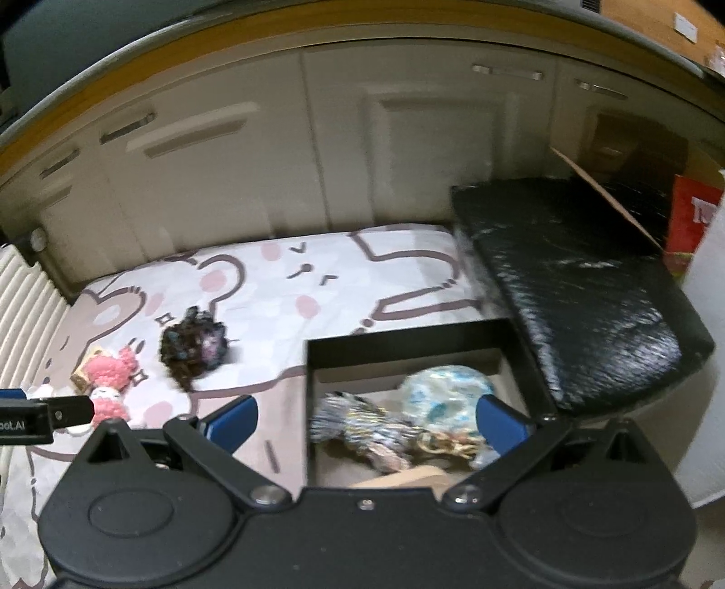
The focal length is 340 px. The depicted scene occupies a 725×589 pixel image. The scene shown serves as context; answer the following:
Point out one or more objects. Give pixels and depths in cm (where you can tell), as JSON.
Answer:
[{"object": "striped rope toy", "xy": [362, 430]}, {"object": "blue-white pouch", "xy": [447, 393], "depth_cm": 29.8}, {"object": "black wrapped block", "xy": [576, 281], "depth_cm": 30.9}, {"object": "doll", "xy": [111, 385], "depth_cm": 31.8}, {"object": "red carton", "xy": [691, 217]}, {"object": "black box", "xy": [408, 338], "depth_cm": 31.4}]

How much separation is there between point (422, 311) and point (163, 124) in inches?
17.45

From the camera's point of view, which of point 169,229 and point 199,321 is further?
point 169,229

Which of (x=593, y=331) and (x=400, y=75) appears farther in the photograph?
(x=400, y=75)

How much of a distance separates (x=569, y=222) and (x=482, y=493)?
421 millimetres

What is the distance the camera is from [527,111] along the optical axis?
38.6 centimetres

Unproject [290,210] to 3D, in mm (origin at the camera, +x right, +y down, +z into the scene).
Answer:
(-123, -160, 497)

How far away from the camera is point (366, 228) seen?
0.53 meters

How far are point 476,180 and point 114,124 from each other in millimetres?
562

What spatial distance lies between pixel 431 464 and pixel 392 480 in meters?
0.06

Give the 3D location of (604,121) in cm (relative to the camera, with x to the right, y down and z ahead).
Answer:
(37.9, -31.2, 38.1)

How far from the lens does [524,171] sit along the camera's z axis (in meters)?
0.46

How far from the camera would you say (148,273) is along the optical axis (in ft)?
1.65

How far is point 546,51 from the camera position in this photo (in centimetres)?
30.9

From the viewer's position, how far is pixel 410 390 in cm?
30.6

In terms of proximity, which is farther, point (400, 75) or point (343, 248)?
point (343, 248)

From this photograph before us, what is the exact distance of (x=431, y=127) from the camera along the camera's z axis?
1.344ft

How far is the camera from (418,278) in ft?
1.47
